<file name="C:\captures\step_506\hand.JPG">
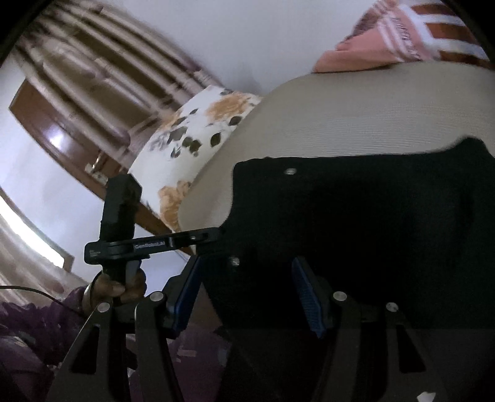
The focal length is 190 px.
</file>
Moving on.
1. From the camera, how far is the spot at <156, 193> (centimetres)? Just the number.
64.6
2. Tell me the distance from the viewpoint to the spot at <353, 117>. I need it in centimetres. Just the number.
22.1
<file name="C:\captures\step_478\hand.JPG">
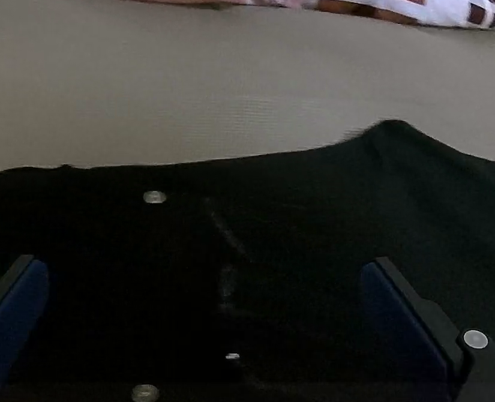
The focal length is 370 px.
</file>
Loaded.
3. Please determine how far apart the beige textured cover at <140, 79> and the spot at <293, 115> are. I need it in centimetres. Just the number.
14.9
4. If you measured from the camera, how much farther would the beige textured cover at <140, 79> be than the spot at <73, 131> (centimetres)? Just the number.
4.7
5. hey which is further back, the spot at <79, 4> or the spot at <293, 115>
spot at <79, 4>
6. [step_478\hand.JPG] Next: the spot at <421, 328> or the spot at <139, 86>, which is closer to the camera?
spot at <421, 328>
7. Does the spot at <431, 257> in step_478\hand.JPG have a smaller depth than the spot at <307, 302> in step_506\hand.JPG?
nope
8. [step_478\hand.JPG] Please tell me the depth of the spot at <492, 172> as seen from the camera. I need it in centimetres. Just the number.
28.4
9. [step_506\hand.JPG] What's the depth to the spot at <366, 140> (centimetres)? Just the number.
18.4
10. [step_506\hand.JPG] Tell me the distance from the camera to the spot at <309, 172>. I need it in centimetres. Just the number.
18.5
